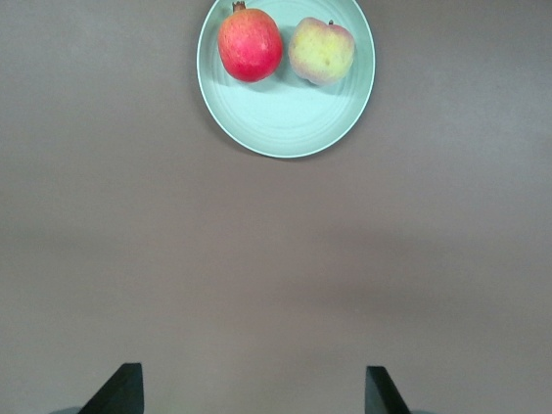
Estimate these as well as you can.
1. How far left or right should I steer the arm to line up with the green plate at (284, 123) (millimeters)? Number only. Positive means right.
+17
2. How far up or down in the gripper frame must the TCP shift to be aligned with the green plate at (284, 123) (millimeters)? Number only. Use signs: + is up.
+170
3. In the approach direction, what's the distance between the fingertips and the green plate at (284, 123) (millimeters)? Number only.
370
